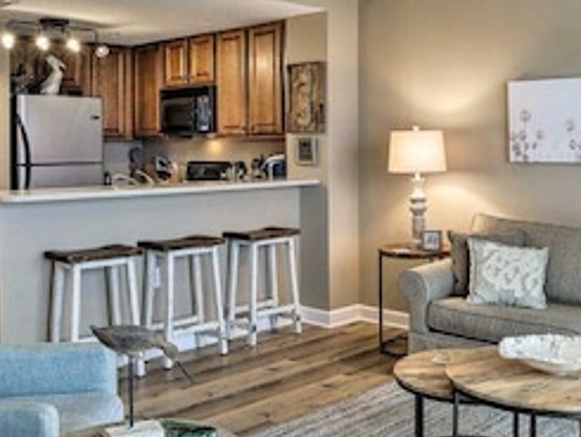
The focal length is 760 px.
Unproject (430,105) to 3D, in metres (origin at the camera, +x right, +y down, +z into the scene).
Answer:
(1.01, -0.81, 5.31)

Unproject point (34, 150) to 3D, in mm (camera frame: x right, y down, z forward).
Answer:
(-2060, -567, 6382)

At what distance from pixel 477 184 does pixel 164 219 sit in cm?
211

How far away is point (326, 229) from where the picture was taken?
5.65 meters

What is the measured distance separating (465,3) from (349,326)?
97.4 inches

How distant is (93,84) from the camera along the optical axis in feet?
24.5

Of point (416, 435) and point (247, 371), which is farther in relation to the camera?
point (247, 371)

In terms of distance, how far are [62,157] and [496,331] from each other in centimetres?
413

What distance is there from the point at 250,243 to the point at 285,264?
0.61 m

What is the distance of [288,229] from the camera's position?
5.56m

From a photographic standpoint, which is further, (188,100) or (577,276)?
(188,100)

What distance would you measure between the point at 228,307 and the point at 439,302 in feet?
5.35

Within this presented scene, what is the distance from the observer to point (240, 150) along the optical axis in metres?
7.02

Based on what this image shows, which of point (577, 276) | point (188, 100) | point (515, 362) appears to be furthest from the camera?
point (188, 100)

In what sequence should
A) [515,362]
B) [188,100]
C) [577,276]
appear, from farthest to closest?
[188,100], [577,276], [515,362]

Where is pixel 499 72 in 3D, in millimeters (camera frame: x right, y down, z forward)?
(1387, -967, 4868)

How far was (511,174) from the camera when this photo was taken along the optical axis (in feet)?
16.1

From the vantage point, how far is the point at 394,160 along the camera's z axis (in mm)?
4954

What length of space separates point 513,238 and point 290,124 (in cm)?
211

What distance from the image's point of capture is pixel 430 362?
3.20 meters

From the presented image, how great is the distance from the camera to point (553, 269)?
4217mm

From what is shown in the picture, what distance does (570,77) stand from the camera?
451 cm

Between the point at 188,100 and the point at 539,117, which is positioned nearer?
the point at 539,117
